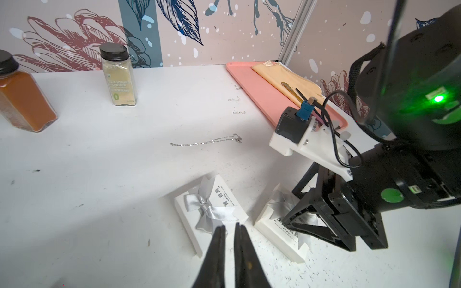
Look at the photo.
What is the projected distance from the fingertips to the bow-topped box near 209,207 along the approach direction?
0.091 m
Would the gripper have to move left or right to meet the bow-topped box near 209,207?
left
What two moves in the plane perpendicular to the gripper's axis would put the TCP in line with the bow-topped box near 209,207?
0.027 m left and 0.082 m down
